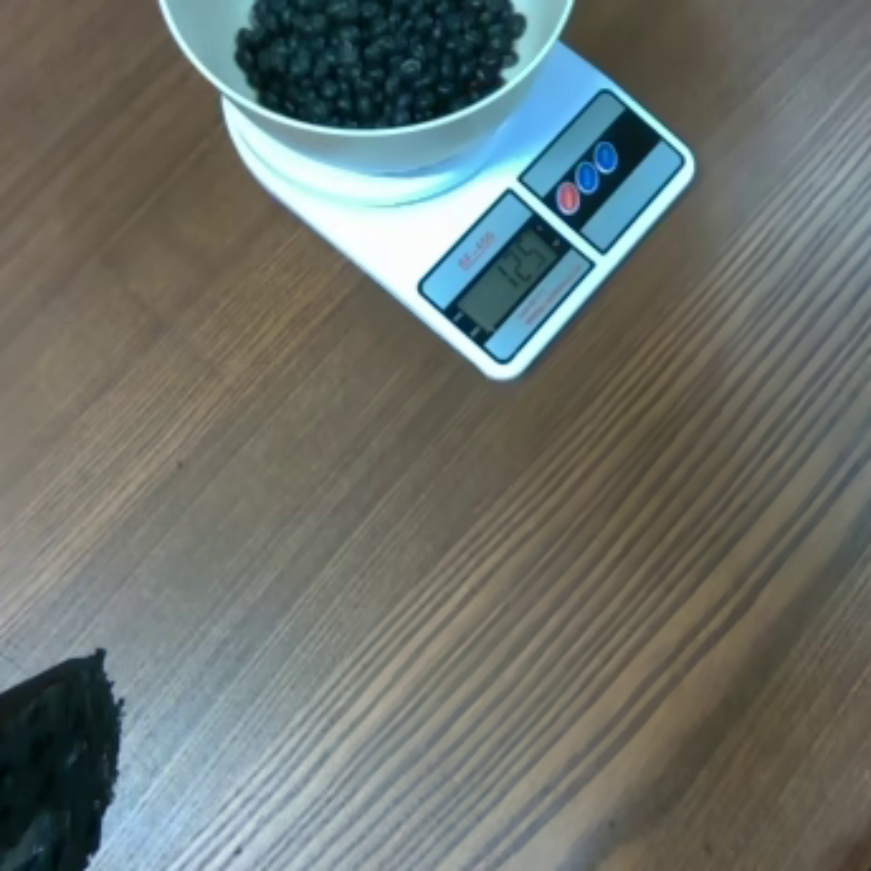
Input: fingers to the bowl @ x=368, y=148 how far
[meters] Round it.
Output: About 0.27 m.
